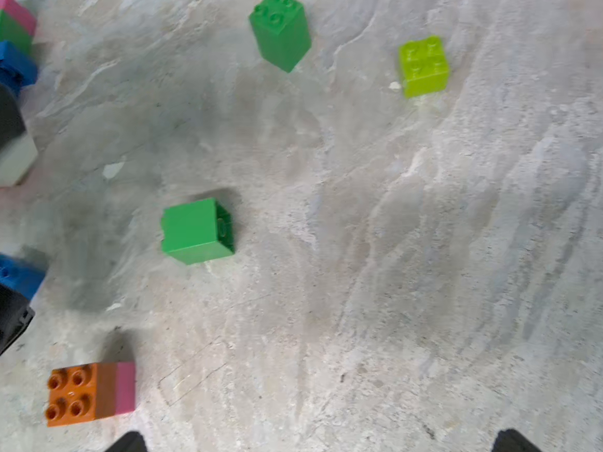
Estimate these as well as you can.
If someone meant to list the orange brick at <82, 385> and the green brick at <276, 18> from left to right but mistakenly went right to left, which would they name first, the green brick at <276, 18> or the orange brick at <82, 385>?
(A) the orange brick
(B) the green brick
(B) the green brick
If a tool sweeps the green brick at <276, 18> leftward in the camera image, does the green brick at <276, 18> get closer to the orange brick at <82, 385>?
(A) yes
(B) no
(A) yes
